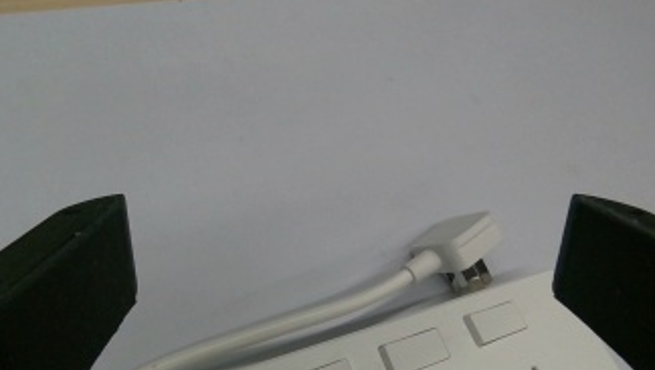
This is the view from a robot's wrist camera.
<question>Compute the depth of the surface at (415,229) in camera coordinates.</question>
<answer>It's about 24.9 cm away.</answer>
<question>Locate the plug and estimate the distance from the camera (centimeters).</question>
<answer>(461,243), 20.7 cm</answer>
